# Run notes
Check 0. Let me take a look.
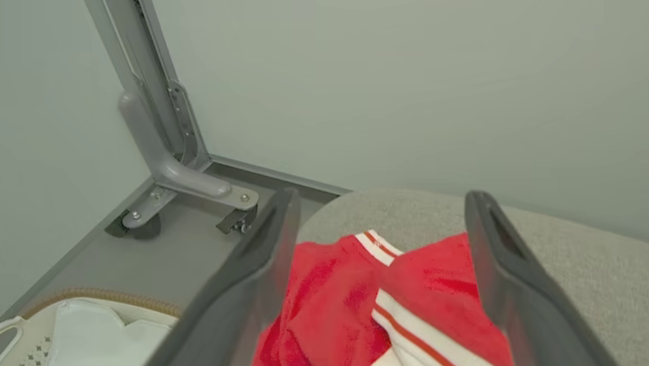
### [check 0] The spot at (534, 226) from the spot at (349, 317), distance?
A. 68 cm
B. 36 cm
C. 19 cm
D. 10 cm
C

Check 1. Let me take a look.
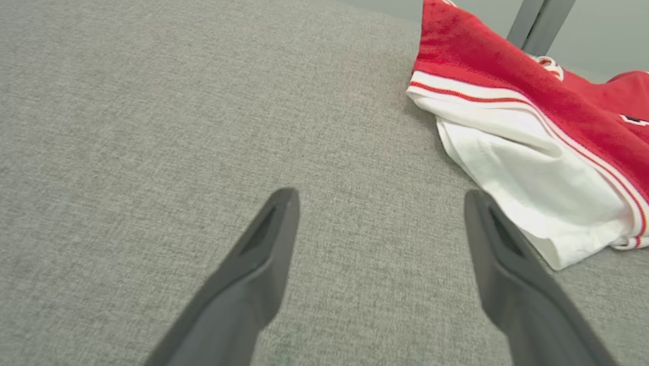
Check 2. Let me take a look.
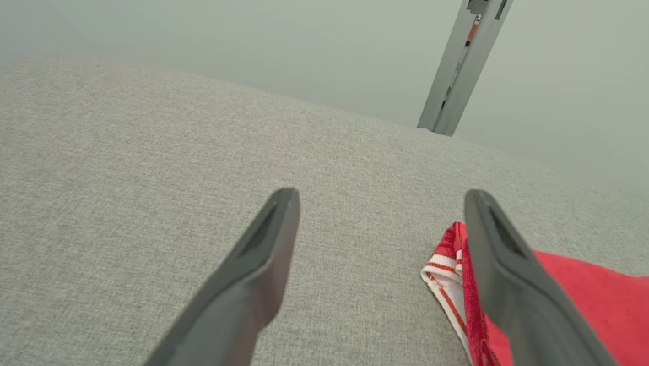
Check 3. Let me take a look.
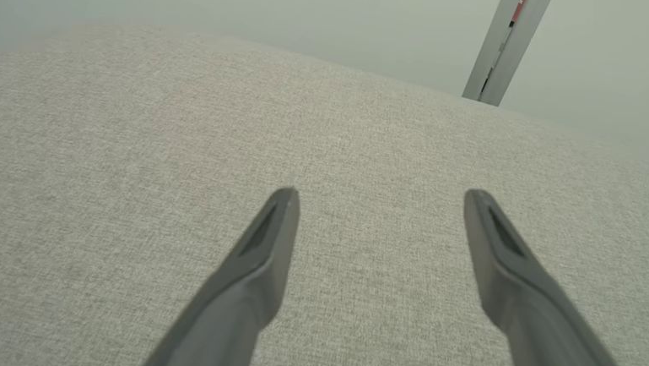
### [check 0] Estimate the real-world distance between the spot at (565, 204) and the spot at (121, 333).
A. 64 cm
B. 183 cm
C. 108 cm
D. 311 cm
A

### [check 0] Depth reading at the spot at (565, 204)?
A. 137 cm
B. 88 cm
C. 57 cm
C

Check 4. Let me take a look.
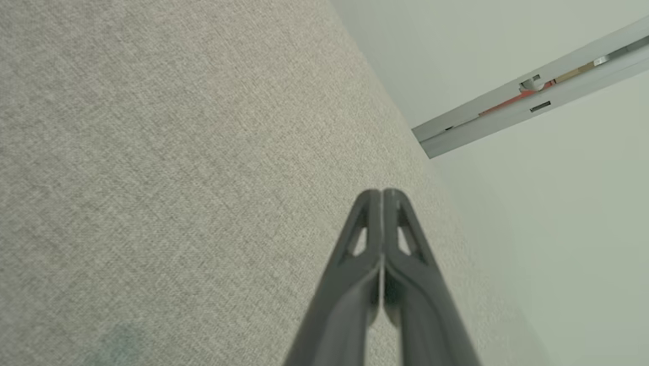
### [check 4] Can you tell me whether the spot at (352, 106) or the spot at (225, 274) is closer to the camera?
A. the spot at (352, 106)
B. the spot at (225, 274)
B

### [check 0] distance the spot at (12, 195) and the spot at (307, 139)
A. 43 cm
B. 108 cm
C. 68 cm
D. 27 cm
A

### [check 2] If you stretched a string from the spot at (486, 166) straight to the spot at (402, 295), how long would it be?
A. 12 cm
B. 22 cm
B

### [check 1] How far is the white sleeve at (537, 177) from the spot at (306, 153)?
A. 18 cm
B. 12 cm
B

